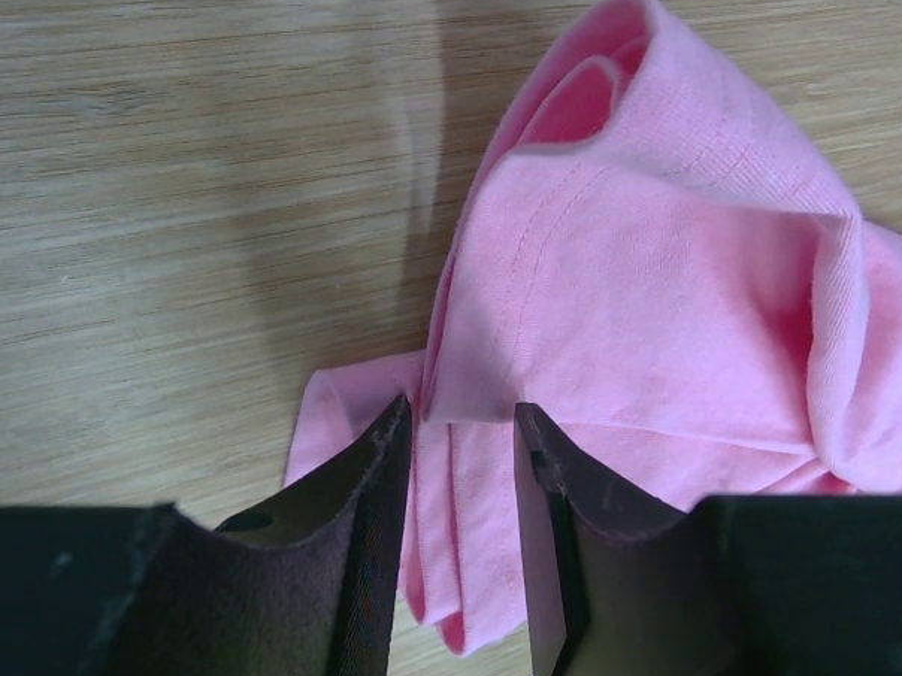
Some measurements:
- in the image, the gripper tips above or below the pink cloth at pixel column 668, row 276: below
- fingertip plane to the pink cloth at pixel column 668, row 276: 0.04 meters
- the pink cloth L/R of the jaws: right
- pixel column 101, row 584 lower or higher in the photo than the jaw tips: lower
